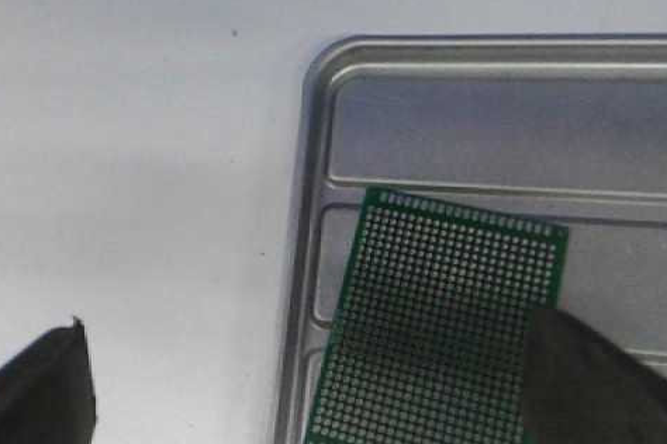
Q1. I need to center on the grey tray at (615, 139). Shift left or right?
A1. Right

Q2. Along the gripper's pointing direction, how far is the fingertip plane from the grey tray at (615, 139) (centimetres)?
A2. 10.3 cm

